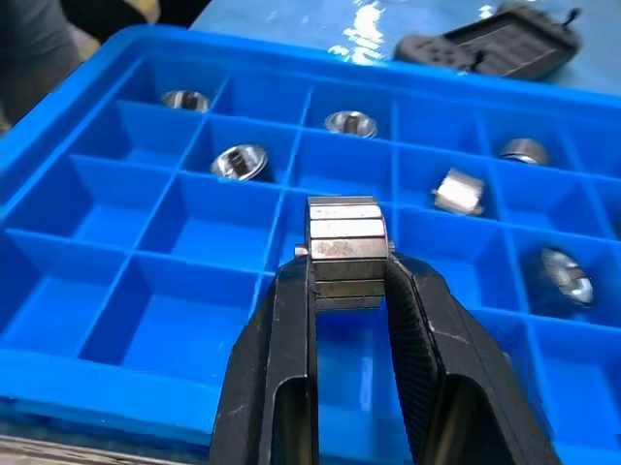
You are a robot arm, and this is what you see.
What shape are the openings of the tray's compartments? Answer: They are roughly rectangular.
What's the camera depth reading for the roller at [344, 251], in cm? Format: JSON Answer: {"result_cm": 10.0}
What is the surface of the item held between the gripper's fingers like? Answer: It is shiny metal with flat facets separated by straight lines.
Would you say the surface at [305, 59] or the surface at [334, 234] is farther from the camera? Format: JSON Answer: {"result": "surface at [305, 59]"}
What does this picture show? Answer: A dark two-fingered gripper holds a shiny metal part above a blue compartmented tray, where several other metal parts sit in separate compartments.
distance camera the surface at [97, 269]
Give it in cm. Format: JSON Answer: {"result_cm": 15.3}
